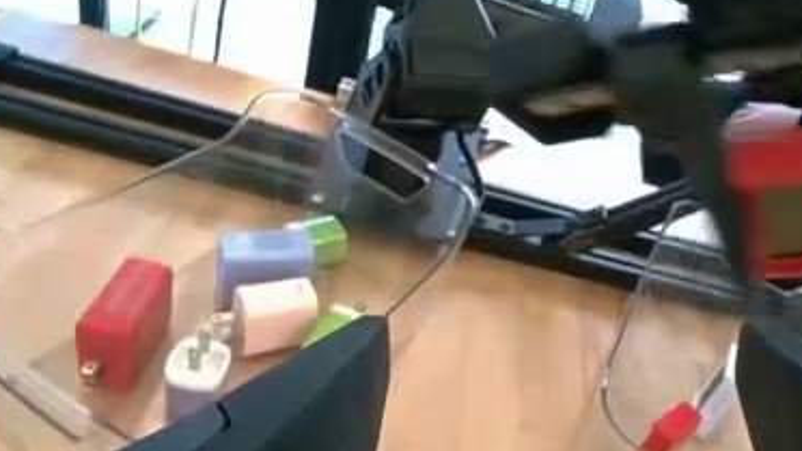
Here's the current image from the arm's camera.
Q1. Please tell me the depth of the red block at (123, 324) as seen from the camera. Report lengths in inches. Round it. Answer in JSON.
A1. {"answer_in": 14}

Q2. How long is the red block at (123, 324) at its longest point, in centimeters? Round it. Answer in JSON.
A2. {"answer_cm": 7}

